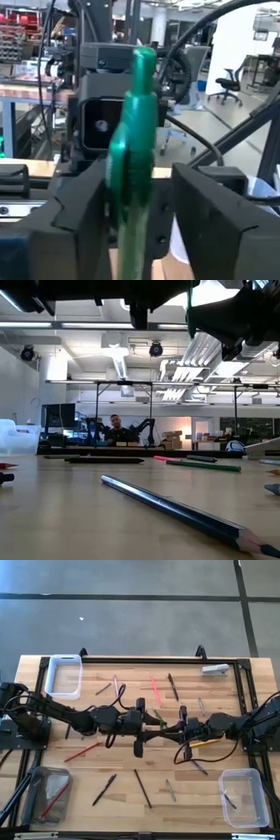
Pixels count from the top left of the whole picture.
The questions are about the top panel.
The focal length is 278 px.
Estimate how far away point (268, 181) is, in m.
0.51
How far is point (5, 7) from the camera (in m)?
4.41
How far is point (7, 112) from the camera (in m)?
1.52
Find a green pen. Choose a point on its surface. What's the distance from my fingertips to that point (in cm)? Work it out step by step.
Where the fingertips would meet: at (143, 177), depth ≈ 11.0 cm
Green pen: at (133, 143), depth ≈ 8.7 cm
Forward = object depth − fingertip depth = 8.7 − 11.0 = -2.3 cm
Right of the fingertips ≈ -0.5 cm
Down from the fingertips ≈ -1.4 cm
Distance = √(forward² + right² + down²) = √((-2.3)² + (-0.5)² + (-1.4)²) = 2.7 cm
